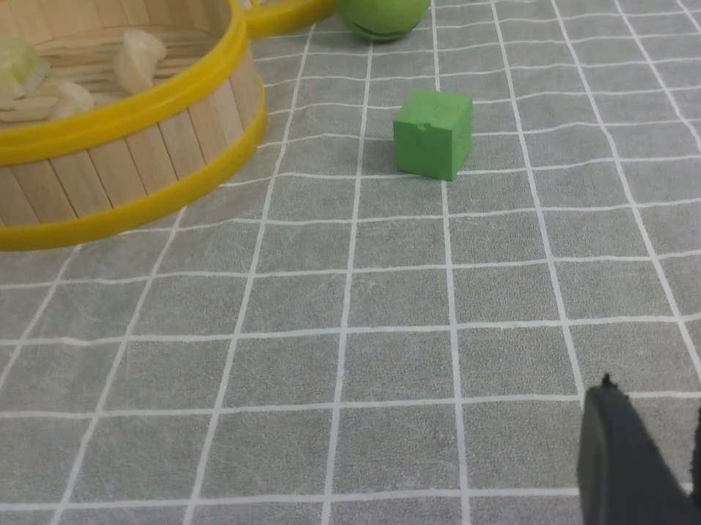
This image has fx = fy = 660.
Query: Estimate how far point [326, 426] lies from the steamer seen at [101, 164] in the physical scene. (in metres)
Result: Around 0.183 metres.
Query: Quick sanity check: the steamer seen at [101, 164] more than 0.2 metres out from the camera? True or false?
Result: True.
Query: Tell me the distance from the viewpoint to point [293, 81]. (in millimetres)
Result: Around 474 millimetres.
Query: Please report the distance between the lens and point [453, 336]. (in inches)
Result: Around 11.1 inches.
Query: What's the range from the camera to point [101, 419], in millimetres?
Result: Around 274 millimetres.
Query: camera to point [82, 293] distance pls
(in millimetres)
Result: Around 334 millimetres.
